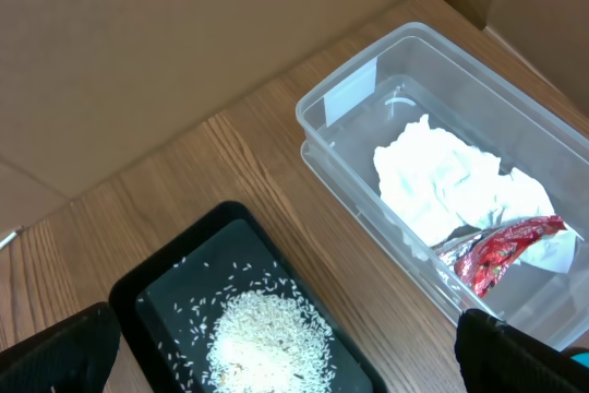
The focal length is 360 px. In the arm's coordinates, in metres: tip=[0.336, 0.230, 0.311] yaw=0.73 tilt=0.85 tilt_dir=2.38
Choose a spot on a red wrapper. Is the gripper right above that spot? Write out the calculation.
Red wrapper: at (485, 262)
Going straight down, the gripper lands at: (312, 337)
Error right in the image ≈ 0.181 m
Error up in the image ≈ 0.074 m
Image right, in the arm's axes = (cos(yaw), sin(yaw)) = (cos(0.73), sin(0.73)) = (0.745, 0.667)
Image up, in the arm's axes = (-sin(yaw), cos(yaw)) = (-0.667, 0.745)
Move = error right × image right + error up × image up = 0.181 × (0.745, 0.667) + 0.074 × (-0.667, 0.745) = (0.085, 0.176) m
Target = tip + move = (0.336, 0.230) + (0.085, 0.176) = (0.421, 0.406) m
Length of the move = √(0.085² + 0.176²) = 0.195 m
Lined up (within 0.02 m)? 0.195 ≥ 0.02, so no
